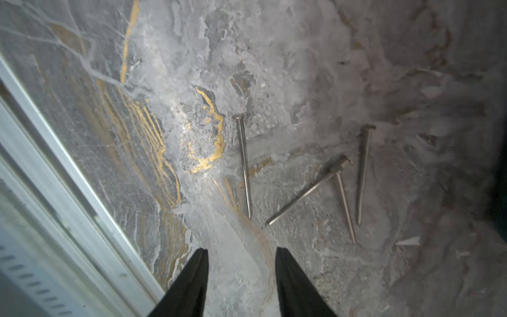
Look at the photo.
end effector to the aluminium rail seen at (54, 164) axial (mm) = 42
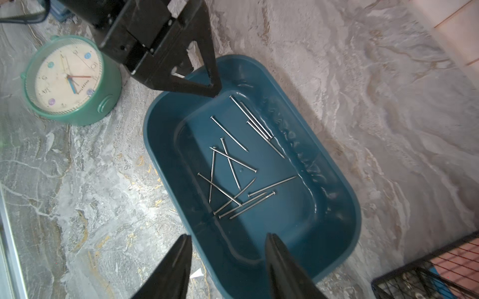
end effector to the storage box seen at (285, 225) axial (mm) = 97
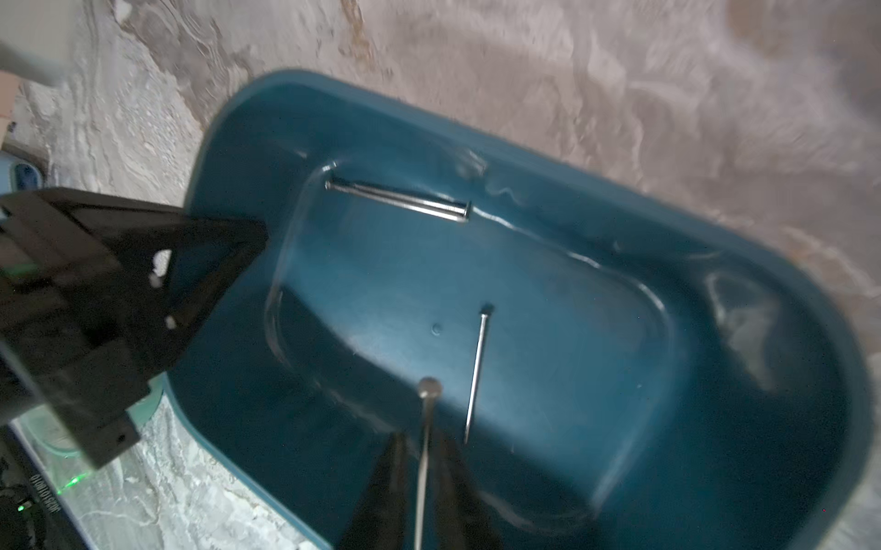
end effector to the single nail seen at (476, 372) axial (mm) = 67
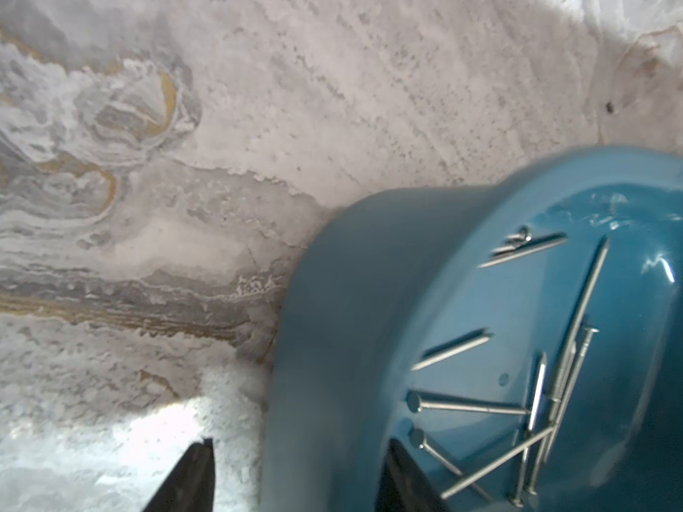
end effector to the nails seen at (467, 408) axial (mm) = 44
